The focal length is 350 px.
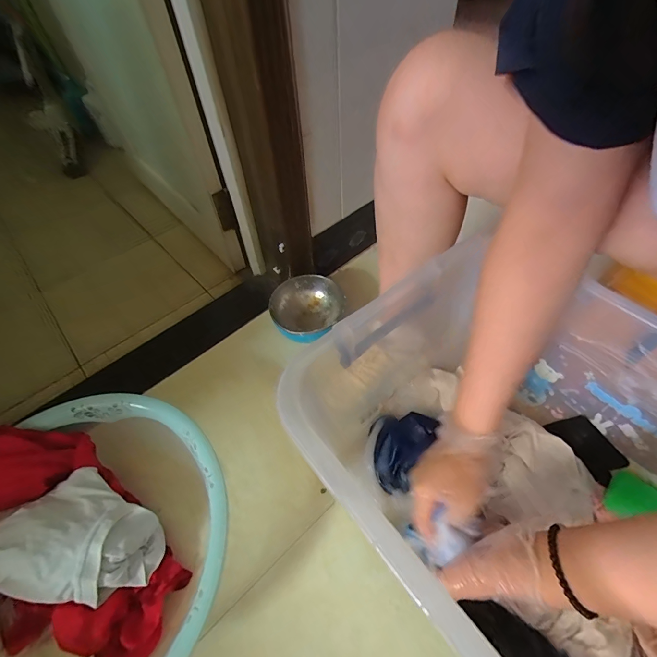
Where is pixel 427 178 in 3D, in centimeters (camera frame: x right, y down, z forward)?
(10.5, -15.9, 37.0)

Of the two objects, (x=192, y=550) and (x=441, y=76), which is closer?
(x=441, y=76)

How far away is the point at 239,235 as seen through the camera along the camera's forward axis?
2.605ft

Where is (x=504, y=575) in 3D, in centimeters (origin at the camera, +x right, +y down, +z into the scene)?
(16.2, 22.6, 31.9)

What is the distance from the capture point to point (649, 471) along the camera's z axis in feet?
1.326

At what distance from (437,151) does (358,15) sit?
13.84 inches

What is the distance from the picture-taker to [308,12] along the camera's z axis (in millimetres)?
458

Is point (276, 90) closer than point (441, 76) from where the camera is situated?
No

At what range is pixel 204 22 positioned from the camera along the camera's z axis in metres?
0.492

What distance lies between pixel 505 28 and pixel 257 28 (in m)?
0.319

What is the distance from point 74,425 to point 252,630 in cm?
36.7

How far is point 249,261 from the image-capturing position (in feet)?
2.715

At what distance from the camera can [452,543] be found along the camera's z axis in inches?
13.40

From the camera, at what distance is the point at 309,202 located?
0.656 metres

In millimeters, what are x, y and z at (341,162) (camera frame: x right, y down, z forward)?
(25, -315, 661)

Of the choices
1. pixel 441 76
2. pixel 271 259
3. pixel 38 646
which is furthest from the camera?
pixel 271 259

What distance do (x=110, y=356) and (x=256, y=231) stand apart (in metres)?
0.411

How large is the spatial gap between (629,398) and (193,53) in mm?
734

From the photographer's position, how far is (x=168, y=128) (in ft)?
2.821

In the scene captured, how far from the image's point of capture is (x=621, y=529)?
265mm

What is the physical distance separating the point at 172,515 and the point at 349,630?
29.3cm

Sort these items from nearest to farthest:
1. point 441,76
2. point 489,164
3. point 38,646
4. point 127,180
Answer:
point 441,76
point 489,164
point 38,646
point 127,180

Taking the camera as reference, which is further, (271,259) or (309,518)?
(271,259)
